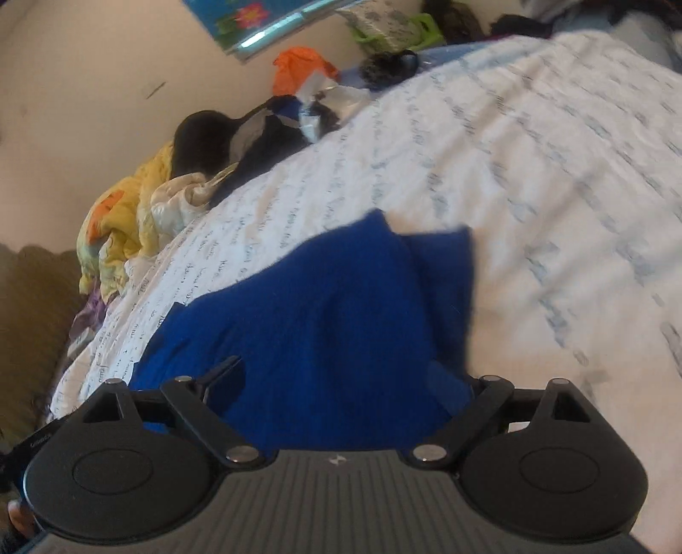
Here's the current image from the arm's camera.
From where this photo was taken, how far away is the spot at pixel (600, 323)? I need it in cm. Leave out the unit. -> 12.9
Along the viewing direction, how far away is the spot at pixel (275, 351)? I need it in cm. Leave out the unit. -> 25.3
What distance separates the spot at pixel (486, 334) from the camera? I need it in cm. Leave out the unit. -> 17.2
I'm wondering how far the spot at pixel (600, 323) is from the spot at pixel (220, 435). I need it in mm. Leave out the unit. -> 184
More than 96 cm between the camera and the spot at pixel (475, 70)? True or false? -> False.
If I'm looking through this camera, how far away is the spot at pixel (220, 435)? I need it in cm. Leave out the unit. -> 6.3
